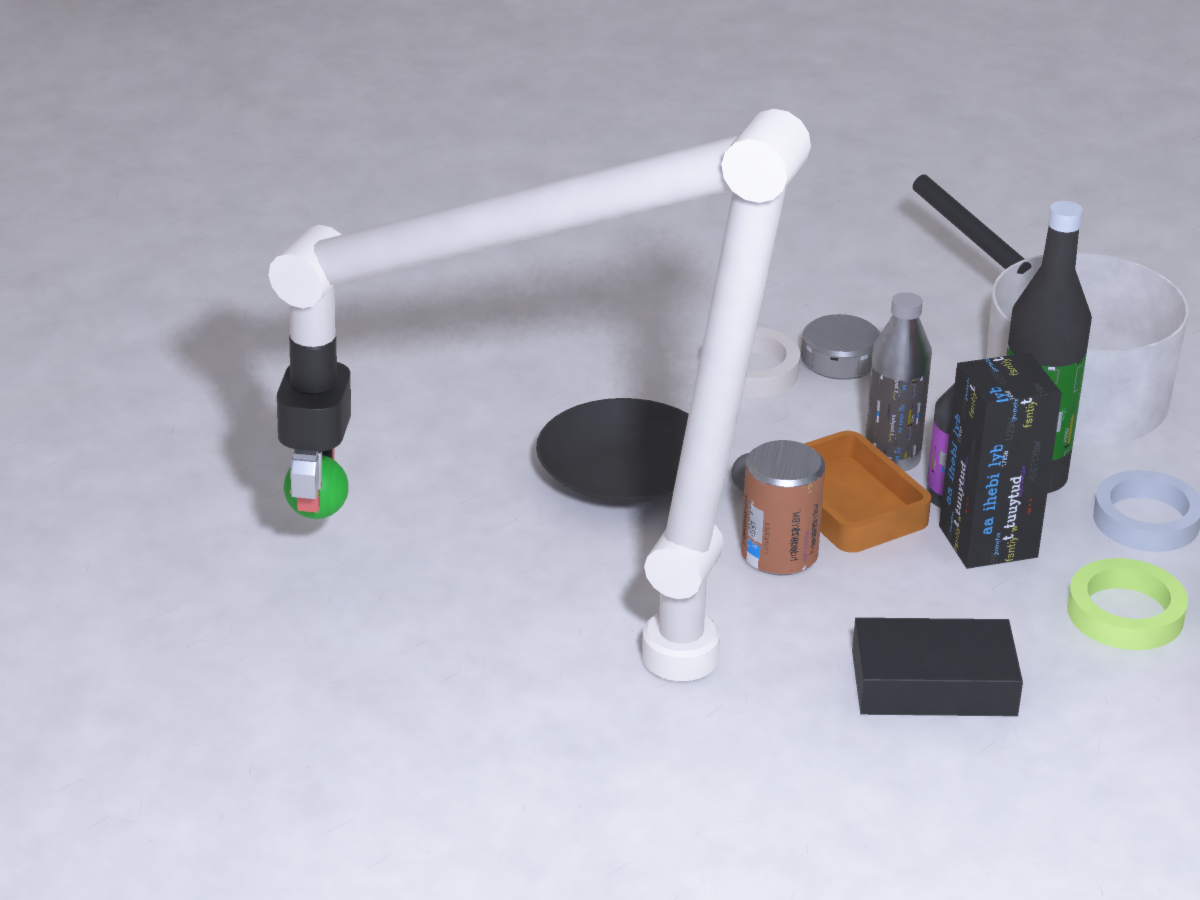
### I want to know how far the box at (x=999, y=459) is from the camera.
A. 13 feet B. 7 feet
B. 7 feet

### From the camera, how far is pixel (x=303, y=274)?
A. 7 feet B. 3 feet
A. 7 feet

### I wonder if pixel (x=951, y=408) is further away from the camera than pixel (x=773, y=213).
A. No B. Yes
B. Yes

